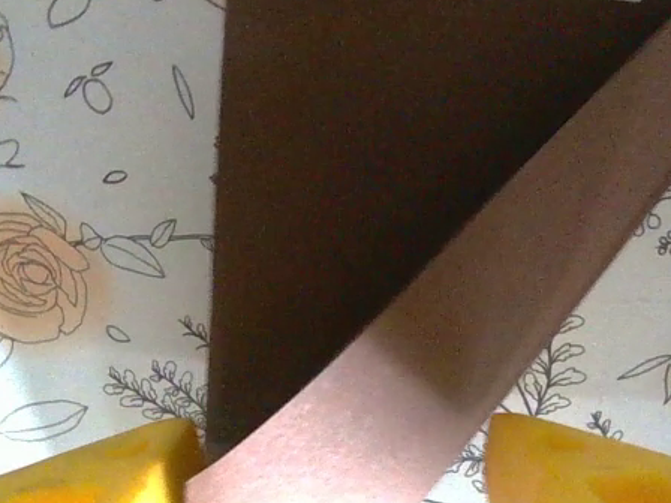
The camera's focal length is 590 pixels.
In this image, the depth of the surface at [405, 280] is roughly 9.5 centimeters.
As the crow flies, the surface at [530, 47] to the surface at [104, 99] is 6.7 centimeters.
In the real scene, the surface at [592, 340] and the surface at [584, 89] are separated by 4.3 centimeters, point to point.
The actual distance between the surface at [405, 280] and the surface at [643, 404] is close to 4.9 centimeters.
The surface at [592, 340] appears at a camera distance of 10.0 centimeters.
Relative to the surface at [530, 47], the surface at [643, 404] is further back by 2.0 centimeters.
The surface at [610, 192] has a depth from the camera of 7.9 centimeters.
